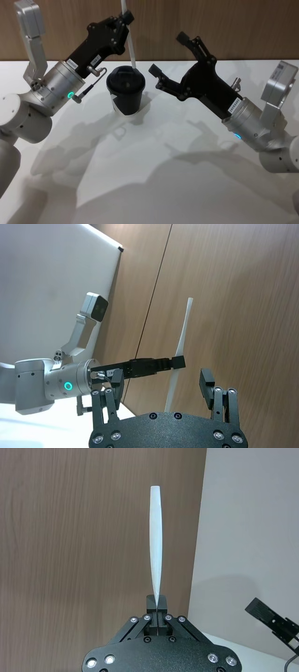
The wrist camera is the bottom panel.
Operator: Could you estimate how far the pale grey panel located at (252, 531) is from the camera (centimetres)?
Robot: Approx. 71.0 centimeters.
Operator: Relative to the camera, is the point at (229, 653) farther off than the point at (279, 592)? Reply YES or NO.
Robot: NO.
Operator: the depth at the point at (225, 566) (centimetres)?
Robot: Approx. 76.5 centimeters.
